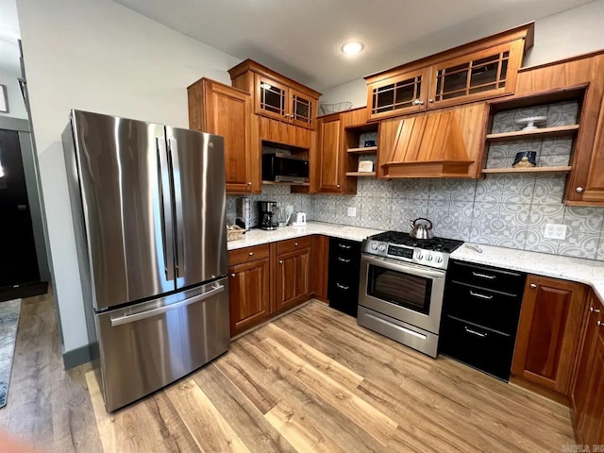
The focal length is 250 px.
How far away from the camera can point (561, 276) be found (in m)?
1.57

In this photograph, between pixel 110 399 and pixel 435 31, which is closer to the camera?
pixel 110 399

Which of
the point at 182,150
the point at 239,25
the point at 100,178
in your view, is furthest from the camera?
the point at 239,25

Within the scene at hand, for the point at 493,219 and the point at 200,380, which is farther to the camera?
the point at 493,219

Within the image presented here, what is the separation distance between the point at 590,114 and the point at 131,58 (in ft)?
11.2

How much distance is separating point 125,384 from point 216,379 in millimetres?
581

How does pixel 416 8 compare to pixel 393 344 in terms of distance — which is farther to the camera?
pixel 393 344

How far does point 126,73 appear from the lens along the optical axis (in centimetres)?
203

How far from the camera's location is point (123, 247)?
1501 mm

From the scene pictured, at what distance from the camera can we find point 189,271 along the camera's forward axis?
5.90 feet

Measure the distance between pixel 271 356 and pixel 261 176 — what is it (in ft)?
5.90

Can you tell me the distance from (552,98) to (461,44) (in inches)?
33.8

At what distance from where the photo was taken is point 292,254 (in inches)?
108

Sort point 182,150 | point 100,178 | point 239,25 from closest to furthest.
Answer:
point 100,178
point 182,150
point 239,25

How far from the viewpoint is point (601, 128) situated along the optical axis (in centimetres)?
159

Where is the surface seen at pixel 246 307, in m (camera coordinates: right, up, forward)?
(-0.53, -0.78, 2.38)

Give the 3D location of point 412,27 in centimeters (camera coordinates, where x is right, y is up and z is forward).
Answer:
(94, 169, 210)

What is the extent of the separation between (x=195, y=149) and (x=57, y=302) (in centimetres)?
160

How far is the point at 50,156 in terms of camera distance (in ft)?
5.82

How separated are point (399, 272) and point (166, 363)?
2.02m

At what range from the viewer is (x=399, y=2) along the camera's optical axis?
1.80 m

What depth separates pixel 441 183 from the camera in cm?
259

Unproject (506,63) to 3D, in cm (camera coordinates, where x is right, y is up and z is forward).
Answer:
(159, 126, 192)
